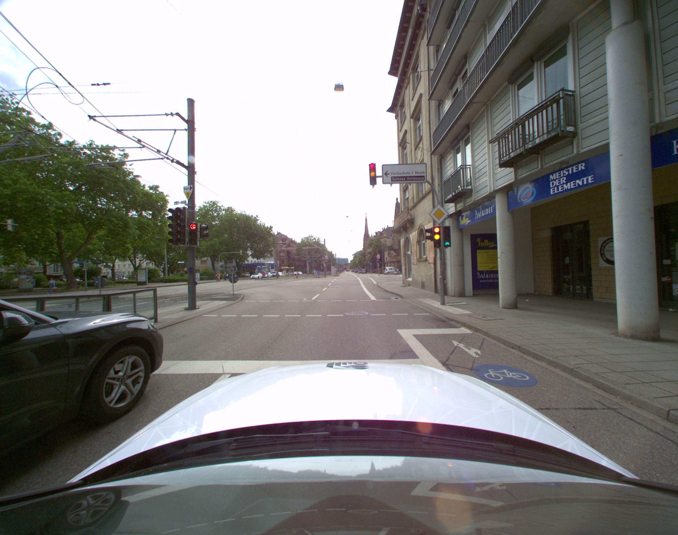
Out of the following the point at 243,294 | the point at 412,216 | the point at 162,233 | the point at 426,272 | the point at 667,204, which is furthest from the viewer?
the point at 162,233

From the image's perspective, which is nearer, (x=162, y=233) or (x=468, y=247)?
(x=468, y=247)

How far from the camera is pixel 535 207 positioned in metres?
11.9

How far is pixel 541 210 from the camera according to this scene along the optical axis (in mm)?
11574

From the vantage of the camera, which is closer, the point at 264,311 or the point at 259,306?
the point at 264,311

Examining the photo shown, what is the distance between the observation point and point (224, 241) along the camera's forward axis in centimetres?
6746

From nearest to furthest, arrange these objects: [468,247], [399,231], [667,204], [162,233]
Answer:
[667,204], [468,247], [399,231], [162,233]

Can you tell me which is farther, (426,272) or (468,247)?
(426,272)

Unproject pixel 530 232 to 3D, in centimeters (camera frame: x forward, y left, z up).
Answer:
(1211, -893, 160)

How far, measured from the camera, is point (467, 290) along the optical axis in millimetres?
12182

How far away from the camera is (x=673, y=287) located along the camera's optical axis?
7.25 metres

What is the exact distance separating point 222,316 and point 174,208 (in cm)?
442

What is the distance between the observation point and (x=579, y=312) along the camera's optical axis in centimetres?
715

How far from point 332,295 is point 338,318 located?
714cm

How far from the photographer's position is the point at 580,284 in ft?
33.7

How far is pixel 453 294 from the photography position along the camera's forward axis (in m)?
12.2

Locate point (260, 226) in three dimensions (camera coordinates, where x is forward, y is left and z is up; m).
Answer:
(72.22, 23.65, 11.24)

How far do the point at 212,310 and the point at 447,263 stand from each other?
10.5 metres

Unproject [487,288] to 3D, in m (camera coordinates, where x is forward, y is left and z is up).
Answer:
(12.26, -6.94, -1.08)

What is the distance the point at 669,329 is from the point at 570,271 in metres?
6.88

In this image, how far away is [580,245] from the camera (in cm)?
1011

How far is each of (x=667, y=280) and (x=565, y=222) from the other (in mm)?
3479

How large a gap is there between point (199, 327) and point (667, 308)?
503 inches
